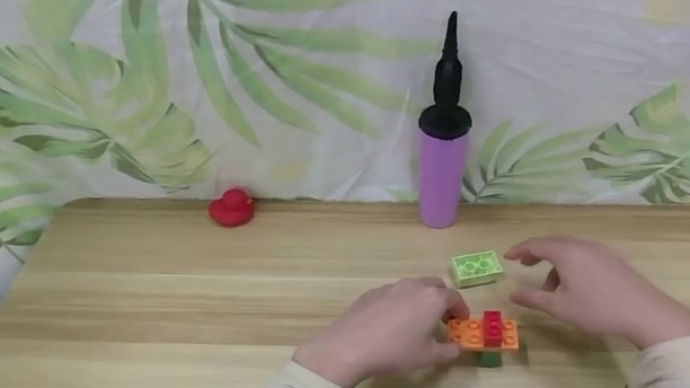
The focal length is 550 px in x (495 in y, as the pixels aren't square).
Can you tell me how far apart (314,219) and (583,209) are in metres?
0.329

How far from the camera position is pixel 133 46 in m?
0.467

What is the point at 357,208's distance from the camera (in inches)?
27.06

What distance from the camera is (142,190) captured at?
2.306 ft

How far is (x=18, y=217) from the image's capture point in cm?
68.4

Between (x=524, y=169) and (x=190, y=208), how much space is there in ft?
1.318

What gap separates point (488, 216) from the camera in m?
0.644

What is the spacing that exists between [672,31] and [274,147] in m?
0.386

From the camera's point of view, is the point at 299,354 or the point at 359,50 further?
the point at 359,50

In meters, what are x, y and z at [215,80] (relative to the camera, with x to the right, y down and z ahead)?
(-0.112, -0.109, 0.504)

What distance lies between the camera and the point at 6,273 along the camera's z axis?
0.647 metres

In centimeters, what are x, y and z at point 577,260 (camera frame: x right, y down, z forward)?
(18.9, 6.0, 42.6)

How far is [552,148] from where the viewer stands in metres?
0.566

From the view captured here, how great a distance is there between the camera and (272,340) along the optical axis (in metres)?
0.553

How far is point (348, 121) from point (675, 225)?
408 millimetres

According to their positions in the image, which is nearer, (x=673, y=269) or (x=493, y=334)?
(x=493, y=334)

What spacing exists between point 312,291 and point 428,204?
168mm

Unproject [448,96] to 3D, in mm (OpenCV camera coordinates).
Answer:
(95, -99, 504)

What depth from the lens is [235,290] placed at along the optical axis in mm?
580

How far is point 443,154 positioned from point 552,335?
0.233 m

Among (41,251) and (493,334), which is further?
(41,251)

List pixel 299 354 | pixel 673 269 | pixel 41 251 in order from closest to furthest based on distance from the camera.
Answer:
pixel 299 354 < pixel 673 269 < pixel 41 251

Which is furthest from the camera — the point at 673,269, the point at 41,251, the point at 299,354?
the point at 41,251
